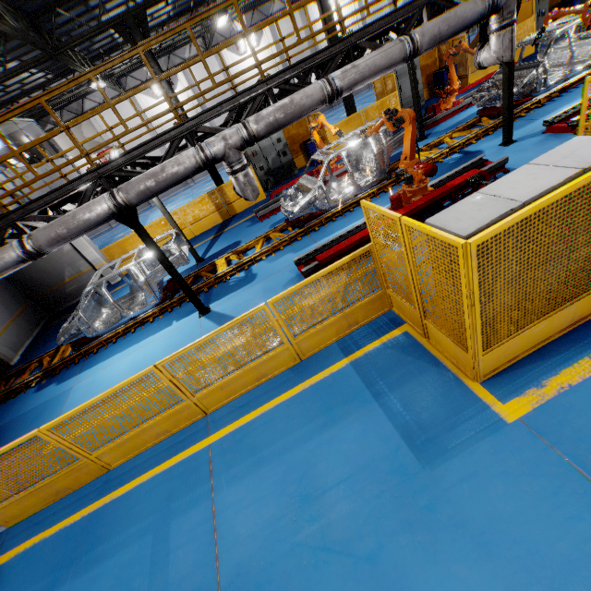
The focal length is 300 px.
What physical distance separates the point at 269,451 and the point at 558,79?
45.3 ft

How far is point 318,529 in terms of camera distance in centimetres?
345

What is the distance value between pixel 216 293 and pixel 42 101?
5504 millimetres

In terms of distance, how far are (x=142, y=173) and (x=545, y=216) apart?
6.95 m

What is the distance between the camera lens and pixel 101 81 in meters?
15.6

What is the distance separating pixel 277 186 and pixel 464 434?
569 inches

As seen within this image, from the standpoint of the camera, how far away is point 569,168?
3061 millimetres

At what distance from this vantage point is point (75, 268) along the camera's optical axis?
44.3 ft

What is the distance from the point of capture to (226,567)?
3.53 metres

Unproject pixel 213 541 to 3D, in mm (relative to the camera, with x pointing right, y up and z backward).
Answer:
(-1050, -3160, -3795)

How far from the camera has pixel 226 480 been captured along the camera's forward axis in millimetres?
4348

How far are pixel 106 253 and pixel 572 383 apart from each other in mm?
16169

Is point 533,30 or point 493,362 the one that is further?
point 533,30

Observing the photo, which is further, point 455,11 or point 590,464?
point 455,11

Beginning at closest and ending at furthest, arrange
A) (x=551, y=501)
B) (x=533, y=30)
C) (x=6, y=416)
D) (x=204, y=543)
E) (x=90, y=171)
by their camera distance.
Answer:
(x=551, y=501) < (x=204, y=543) < (x=90, y=171) < (x=6, y=416) < (x=533, y=30)

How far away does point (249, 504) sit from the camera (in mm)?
3963

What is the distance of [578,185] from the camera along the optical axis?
280 cm

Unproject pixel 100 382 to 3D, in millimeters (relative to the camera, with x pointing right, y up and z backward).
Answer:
(-5153, -2303, -7797)

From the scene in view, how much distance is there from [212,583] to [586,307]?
584 centimetres

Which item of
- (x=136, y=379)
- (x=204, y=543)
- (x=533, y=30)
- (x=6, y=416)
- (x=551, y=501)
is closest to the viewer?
(x=551, y=501)

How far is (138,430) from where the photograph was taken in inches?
202

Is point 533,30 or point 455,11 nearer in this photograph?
point 455,11

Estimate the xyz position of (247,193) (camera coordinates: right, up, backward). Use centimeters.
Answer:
(-110, 231, -668)
